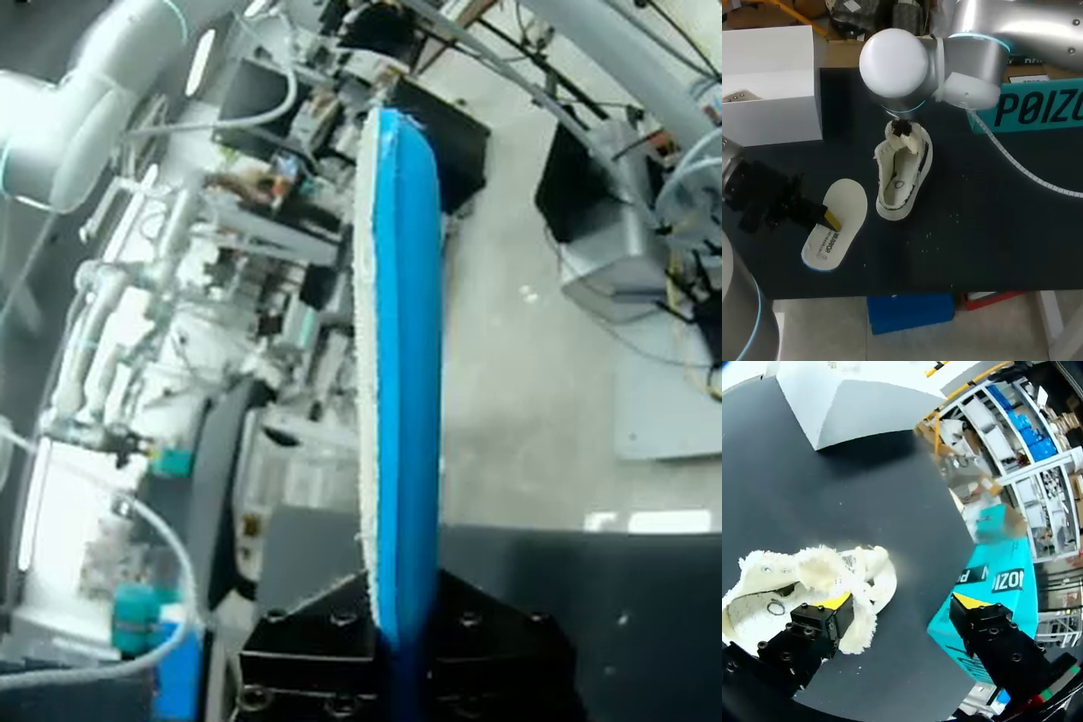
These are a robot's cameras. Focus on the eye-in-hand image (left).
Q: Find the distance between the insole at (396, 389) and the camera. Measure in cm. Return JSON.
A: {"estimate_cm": 7.2}
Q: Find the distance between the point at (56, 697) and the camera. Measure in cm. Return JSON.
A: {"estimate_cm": 122.8}
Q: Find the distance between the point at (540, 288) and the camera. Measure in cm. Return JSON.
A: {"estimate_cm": 148.4}
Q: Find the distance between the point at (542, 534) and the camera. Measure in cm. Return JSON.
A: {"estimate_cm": 26.6}
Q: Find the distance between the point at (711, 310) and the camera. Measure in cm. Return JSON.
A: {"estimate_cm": 76.4}
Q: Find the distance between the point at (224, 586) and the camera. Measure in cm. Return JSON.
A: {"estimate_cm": 126.1}
